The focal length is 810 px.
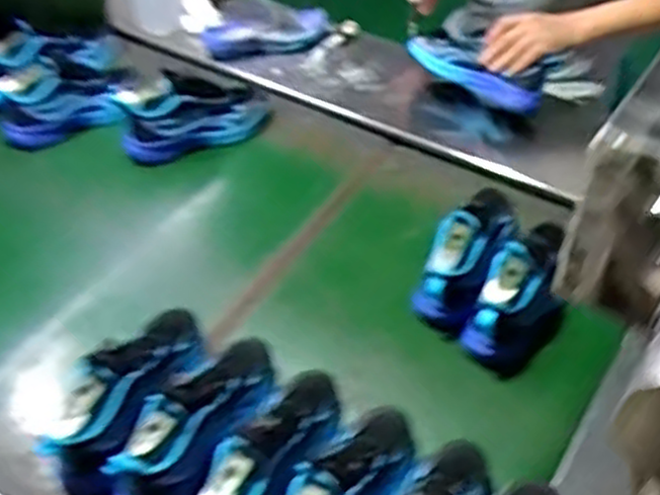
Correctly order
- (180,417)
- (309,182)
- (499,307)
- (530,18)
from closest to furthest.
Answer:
(180,417)
(499,307)
(530,18)
(309,182)

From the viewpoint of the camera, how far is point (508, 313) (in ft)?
3.366

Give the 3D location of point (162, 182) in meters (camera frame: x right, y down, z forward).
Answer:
(-0.300, -0.117, 1.475)

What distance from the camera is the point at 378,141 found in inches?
56.25

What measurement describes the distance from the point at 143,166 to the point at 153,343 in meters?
0.508

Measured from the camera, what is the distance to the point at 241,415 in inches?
38.92

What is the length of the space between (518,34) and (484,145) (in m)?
0.201

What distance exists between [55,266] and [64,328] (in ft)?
0.604

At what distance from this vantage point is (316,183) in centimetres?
147.5

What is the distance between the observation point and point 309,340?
1.164 m

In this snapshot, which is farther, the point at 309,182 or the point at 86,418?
the point at 309,182

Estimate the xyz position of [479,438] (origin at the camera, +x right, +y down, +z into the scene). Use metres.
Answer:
(0.192, 0.246, 1.035)

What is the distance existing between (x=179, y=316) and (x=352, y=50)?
2.484 feet

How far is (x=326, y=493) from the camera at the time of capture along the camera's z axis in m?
0.842

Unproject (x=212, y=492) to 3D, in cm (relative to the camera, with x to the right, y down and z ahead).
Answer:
(-12.2, 25.4, 85.2)

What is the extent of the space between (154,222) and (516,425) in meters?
0.765

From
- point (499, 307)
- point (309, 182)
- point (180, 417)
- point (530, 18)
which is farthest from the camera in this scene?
point (309, 182)

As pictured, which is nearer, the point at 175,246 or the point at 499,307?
the point at 499,307

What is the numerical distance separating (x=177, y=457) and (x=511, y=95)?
2.714ft

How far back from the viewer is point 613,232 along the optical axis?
1.135 ft

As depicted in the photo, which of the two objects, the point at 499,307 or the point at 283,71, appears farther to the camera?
the point at 283,71

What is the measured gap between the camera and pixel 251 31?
1599mm

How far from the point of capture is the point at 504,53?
1337 mm
